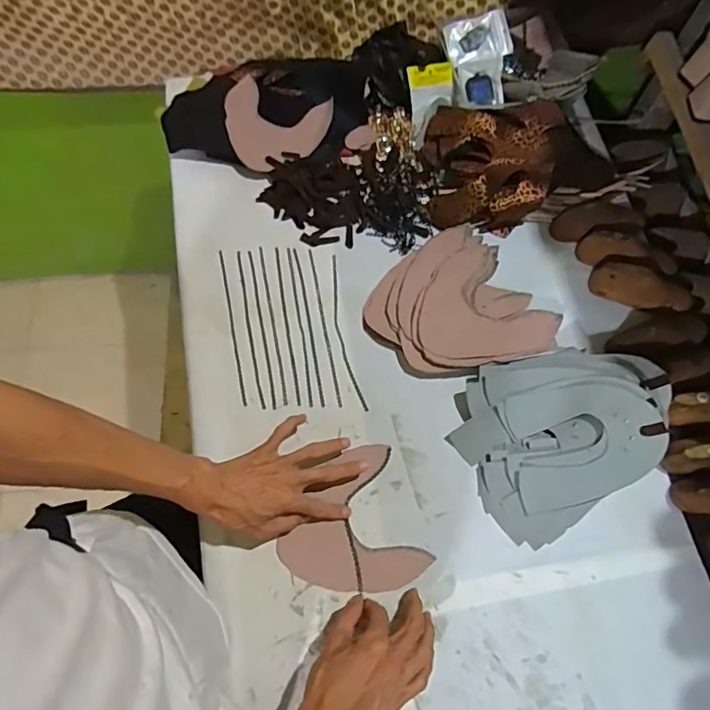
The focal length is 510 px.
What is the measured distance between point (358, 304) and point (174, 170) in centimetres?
36.4

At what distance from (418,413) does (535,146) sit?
0.419 metres

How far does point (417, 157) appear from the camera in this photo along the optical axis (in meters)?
0.781

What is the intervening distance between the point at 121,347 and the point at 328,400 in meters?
1.213

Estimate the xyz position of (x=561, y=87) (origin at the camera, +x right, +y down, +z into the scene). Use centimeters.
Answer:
(31.1, -40.4, 76.8)

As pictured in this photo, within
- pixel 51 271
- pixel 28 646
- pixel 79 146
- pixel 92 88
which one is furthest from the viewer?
pixel 51 271

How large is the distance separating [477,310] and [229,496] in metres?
0.398

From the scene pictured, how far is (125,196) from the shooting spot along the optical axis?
1.332m

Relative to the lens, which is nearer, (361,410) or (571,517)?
(571,517)

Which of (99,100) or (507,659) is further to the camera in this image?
(99,100)

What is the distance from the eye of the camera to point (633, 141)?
0.843 m

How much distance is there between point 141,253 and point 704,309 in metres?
1.424

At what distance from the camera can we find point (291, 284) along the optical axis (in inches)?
28.92

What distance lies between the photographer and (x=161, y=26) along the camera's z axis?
2.971 ft

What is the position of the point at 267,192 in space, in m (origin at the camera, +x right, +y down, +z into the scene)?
(-0.133, -0.248, 0.774)

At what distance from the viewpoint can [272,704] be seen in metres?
0.541

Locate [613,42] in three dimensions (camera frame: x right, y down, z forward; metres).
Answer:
(0.521, -0.631, 1.026)

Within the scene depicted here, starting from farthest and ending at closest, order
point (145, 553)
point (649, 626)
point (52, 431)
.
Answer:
point (649, 626)
point (145, 553)
point (52, 431)

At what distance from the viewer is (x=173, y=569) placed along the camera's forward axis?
0.533 metres

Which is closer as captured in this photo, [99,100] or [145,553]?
[145,553]

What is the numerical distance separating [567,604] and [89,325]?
1.569m

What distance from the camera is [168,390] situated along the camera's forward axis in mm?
1463

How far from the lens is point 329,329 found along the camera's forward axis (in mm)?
710
